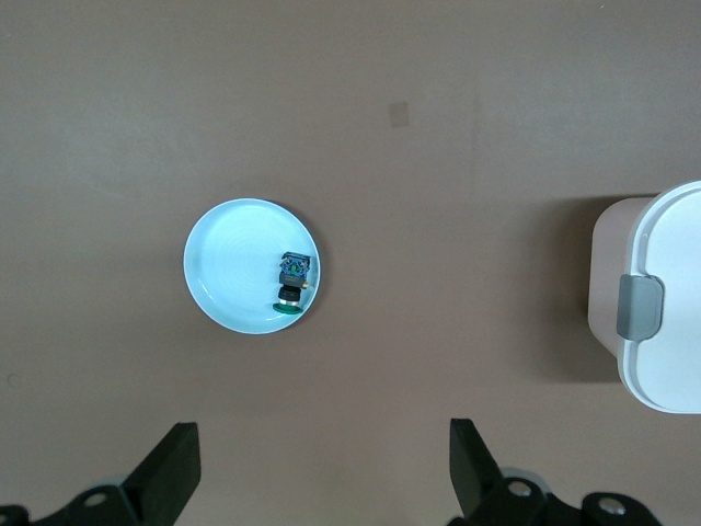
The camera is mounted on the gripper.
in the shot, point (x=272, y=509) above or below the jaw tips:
Below.
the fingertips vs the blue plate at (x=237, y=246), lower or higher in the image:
Lower.
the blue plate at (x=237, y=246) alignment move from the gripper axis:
5.9in left, 2.2in up.
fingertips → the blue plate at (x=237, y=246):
17.6in.
